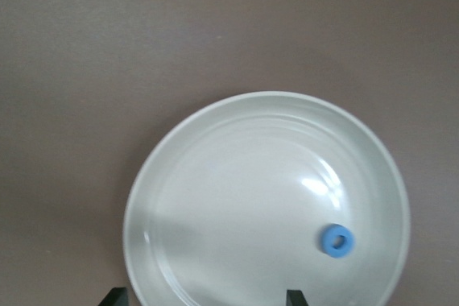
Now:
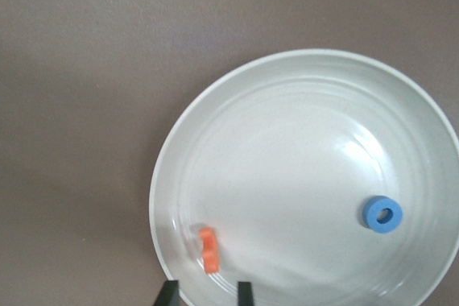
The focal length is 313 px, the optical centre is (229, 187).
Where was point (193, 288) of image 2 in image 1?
[159, 304]
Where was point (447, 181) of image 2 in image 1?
[391, 215]
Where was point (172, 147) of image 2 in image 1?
[152, 166]
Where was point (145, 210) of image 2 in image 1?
[117, 225]
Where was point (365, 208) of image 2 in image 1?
[322, 234]
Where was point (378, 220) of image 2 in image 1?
[334, 246]
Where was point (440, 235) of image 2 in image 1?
[384, 262]
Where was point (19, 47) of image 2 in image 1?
[6, 56]
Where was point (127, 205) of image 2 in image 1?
[99, 219]
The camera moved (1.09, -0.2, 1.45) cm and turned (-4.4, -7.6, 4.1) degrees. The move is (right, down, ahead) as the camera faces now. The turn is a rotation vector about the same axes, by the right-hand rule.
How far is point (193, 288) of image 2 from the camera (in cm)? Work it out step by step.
In image 1: (159, 304)
Lens distortion: small
Without the rotation = (159, 304) rotated by (4.4, 7.6, -4.1) degrees = (210, 278)
Disparity in x = 210 − 193 = 17 px
Pixels from centre = 210 − 229 = -19 px
Depth = (focal length × move right − pixels from centre × move ahead) ÷ disparity = (313 × 1.09 − (-19) × 1.45) ÷ 17 = (341.17 − (-27.55)) ÷ 17 = 368.72 ÷ 17 = 21.7 cm
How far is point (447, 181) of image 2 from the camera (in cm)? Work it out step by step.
In image 1: (391, 215)
Lens distortion: small
Without the rotation = (391, 215) rotated by (4.4, 7.6, -4.1) degrees = (448, 178)
Disparity in y = 178 − 181 = -3 px, too small to triangulate
Depth by eye ≈ 19.2 cm
